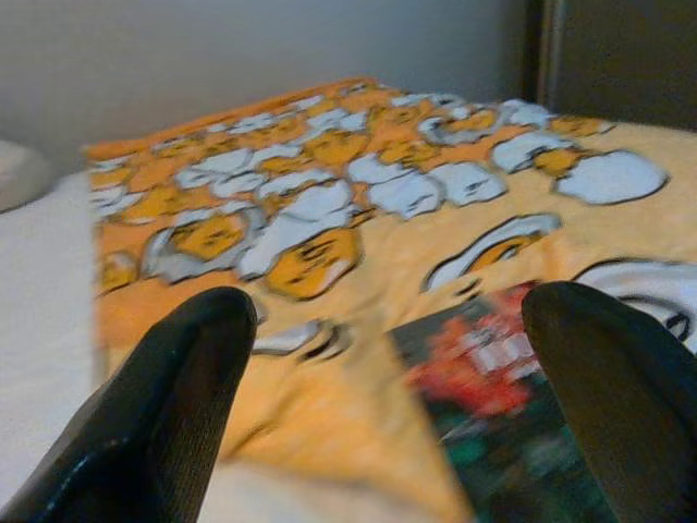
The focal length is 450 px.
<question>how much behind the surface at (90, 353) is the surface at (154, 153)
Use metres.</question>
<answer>0.557 m</answer>
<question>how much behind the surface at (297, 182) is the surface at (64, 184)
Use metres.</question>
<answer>0.230 m</answer>
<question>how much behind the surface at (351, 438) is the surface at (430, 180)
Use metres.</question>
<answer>0.363 m</answer>
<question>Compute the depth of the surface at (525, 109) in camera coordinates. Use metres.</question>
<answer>0.824 m</answer>
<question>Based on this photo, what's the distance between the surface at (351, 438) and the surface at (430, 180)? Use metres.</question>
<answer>0.440 m</answer>
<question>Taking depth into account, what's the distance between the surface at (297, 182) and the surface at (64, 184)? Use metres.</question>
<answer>0.580 m</answer>
